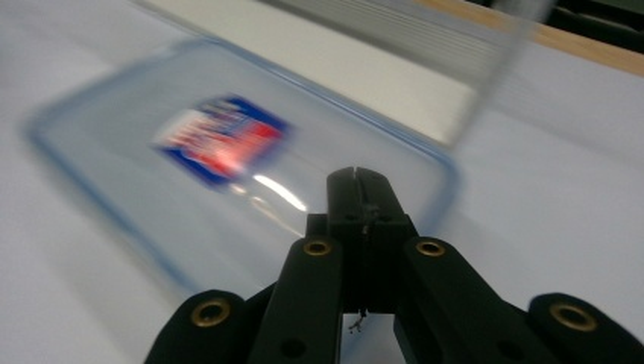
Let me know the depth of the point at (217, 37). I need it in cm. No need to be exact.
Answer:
Approx. 31 cm.
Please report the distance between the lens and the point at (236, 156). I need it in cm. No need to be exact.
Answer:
Approx. 24 cm.
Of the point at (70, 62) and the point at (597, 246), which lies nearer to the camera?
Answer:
The point at (597, 246).
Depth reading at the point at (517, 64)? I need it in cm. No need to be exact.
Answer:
Approx. 32 cm.
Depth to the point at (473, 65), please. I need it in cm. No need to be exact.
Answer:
Approx. 29 cm.
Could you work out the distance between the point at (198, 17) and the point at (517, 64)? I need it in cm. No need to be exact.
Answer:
Approx. 32 cm.
